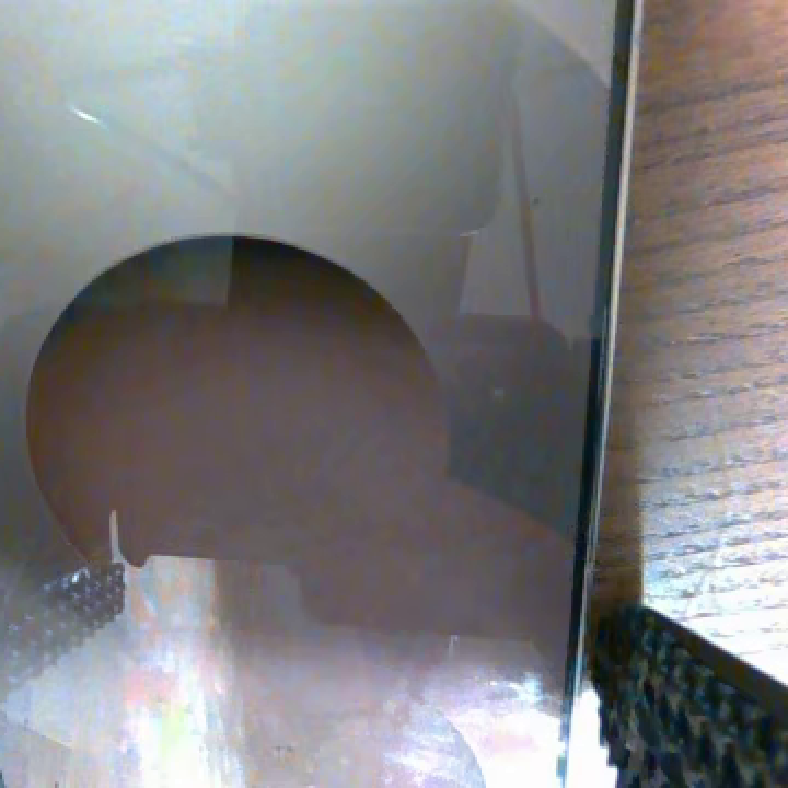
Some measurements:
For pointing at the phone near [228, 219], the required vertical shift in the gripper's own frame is up.
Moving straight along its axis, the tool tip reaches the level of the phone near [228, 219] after 0.8 centimetres.
